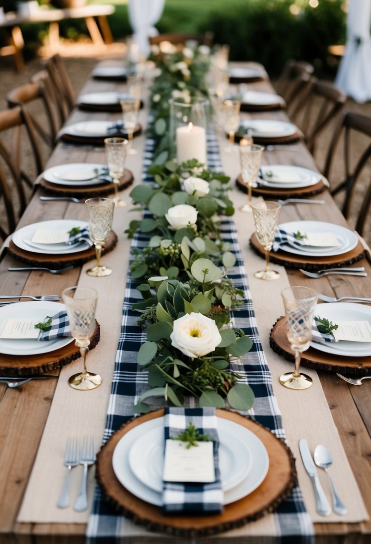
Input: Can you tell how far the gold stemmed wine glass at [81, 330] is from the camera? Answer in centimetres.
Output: 178.0cm
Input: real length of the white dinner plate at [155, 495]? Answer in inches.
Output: 10.6in
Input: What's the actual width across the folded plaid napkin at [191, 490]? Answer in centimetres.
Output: 9.3cm
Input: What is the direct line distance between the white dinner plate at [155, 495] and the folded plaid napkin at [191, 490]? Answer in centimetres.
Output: 6.0cm
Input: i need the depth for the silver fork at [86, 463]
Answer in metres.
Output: 1.651m
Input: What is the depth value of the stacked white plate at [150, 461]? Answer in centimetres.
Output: 159.6cm
